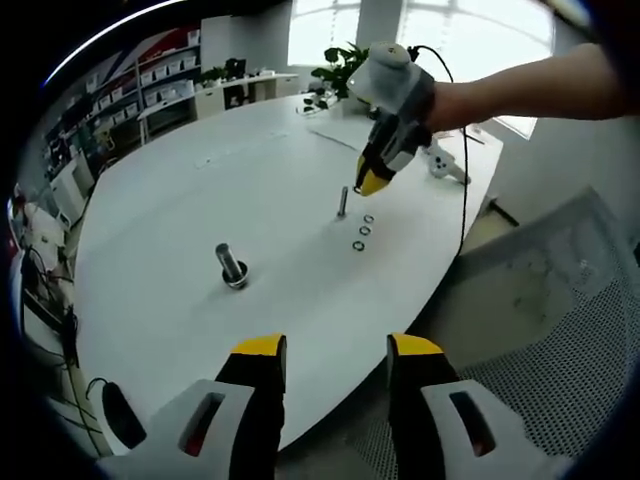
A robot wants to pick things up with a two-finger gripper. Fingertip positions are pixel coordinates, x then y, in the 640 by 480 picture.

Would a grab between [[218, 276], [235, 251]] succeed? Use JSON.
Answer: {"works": true}

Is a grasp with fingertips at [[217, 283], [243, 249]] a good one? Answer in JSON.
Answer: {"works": true}

